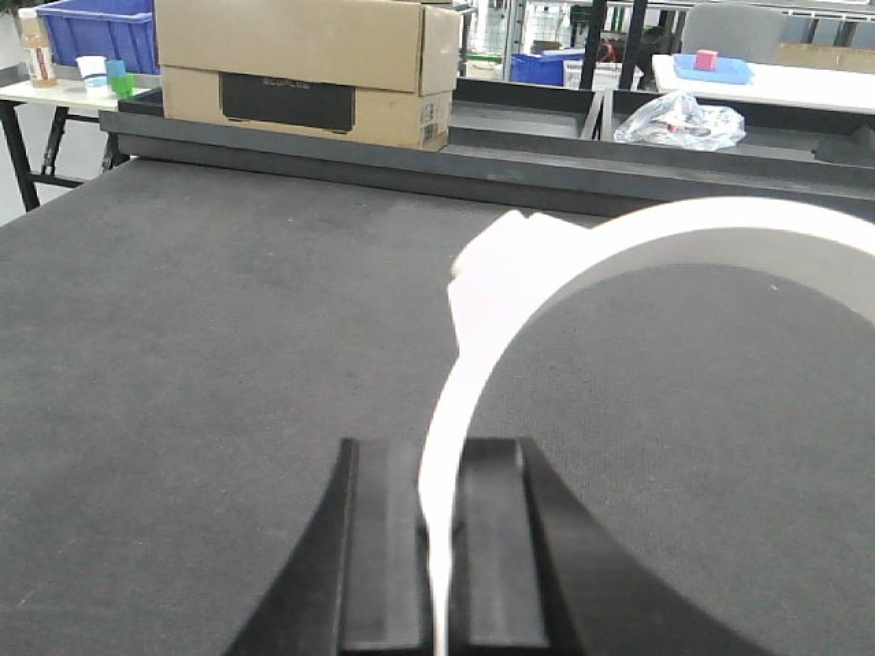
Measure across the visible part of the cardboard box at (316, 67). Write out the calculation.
Real size ≈ 50.7 cm
Opposite edges: (160, 55), (456, 78)
Size in the image = √((456 - 160)² + (78 - 55)²) = 297 px
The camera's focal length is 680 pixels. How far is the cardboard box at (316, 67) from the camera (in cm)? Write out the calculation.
Distance from the camera = focal length × real size / size in the image = 680 × 50.7 / 297 = 116.1 cm
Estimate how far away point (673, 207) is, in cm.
14.6
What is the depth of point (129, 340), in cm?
74.2
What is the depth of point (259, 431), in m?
0.625
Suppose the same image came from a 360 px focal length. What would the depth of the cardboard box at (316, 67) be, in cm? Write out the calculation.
Distance from the camera = focal length × real size / size in the image = 360 × 50.7 / 297 = 61.5 cm
